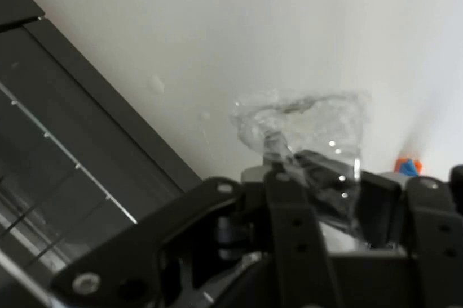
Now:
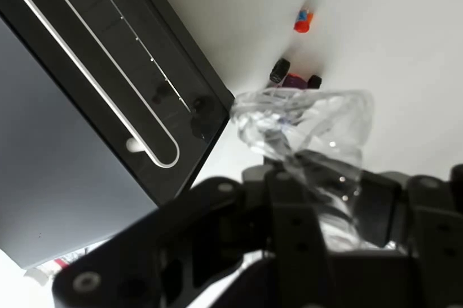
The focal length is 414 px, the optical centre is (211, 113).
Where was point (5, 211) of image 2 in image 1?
out of view
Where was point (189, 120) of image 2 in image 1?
out of view
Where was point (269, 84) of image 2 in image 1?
hidden
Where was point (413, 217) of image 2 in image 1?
on the gripper
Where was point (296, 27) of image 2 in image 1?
hidden
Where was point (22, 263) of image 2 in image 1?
out of view
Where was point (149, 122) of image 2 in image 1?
out of view
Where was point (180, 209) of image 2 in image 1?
on the gripper
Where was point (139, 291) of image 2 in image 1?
on the gripper
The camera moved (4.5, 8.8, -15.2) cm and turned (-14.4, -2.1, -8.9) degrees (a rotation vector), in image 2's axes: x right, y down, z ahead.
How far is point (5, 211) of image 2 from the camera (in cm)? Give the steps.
In image 1: out of view, so can't triangulate
Depth ≈ 39.3 cm
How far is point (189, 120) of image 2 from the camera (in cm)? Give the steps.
In image 1: out of view, so can't triangulate
Depth ≈ 41.0 cm
